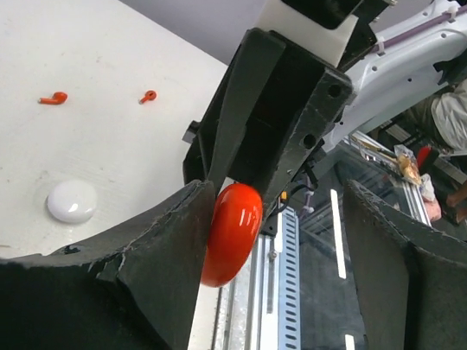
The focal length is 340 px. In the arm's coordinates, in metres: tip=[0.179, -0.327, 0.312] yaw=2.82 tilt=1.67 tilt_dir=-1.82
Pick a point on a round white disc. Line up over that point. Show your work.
Round white disc: pixel (72, 200)
Where the gripper would land: (262, 200)
Offset right in the picture ~ -0.082 m
Offset up in the picture ~ 0.123 m
Picture right, in the arm's axes = (cos(yaw), sin(yaw)) = (cos(2.82), sin(2.82)) = (-0.949, 0.316)
Picture up, in the arm's axes = (-sin(yaw), cos(yaw)) = (-0.316, -0.949)
Move = offset right * picture right + offset up * picture up = -0.082 * (-0.949, 0.316) + 0.123 * (-0.316, -0.949) = (0.039, -0.143) m
New position = tip + move = (0.179, -0.327) + (0.039, -0.143) = (0.218, -0.470) m
Length of the move = sqrt(0.039**2 + (-0.143)**2) = 0.148 m
Lined up before moving (within 0.02 m)? 0.148 >= 0.02, so no
